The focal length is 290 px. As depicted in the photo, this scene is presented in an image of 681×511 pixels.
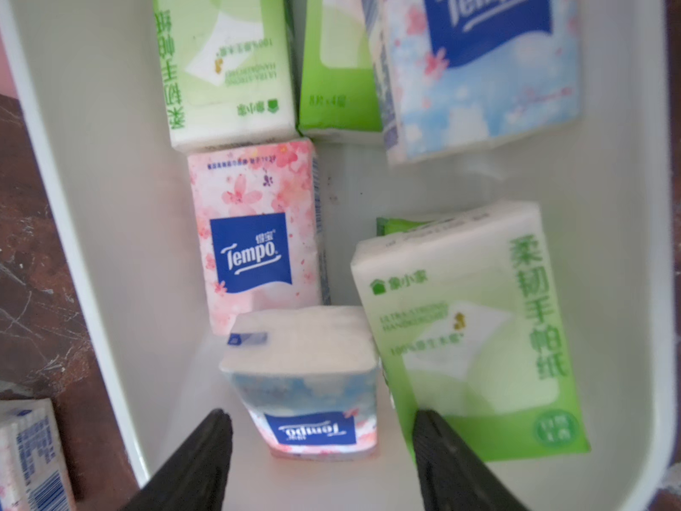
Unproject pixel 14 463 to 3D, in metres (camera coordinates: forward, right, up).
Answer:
(0.140, -0.174, -0.103)

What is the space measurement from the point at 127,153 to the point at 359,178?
9.6 centimetres

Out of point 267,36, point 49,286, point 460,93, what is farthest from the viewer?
point 49,286

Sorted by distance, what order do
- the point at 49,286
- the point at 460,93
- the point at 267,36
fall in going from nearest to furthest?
1. the point at 460,93
2. the point at 267,36
3. the point at 49,286

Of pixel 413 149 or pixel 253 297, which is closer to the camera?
pixel 413 149

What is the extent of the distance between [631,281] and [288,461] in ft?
0.439

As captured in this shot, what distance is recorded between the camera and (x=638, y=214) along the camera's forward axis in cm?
7.8

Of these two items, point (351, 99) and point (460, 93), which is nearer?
point (460, 93)

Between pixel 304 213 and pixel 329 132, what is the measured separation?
32mm

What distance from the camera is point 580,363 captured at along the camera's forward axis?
0.101 metres

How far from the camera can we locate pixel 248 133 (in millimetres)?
109

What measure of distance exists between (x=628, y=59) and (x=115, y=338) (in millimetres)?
161

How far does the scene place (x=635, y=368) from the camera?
3.33 inches

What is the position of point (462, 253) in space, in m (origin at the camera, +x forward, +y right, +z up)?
(0.083, 0.034, 0.001)

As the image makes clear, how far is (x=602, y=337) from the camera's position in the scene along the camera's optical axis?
0.093 metres

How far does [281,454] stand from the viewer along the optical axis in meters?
0.125

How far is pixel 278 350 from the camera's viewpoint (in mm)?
96

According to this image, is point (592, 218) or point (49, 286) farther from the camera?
point (49, 286)

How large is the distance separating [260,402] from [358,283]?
0.175 ft

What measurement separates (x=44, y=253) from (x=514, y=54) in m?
0.232

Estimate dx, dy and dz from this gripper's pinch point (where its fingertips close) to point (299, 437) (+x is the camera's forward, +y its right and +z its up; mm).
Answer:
(18, -11, -16)

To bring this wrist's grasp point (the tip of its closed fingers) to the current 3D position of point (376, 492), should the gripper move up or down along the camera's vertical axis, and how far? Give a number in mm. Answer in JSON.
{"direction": "down", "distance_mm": 34}

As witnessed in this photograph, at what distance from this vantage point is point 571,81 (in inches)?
3.29

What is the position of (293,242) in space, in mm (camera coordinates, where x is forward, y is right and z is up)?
(113, -19, 5)

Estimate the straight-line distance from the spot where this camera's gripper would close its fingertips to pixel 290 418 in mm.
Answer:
16

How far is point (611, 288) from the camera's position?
8.8 centimetres

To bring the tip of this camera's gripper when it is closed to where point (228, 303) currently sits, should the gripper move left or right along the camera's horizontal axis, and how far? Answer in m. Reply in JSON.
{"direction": "left", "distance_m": 0.042}
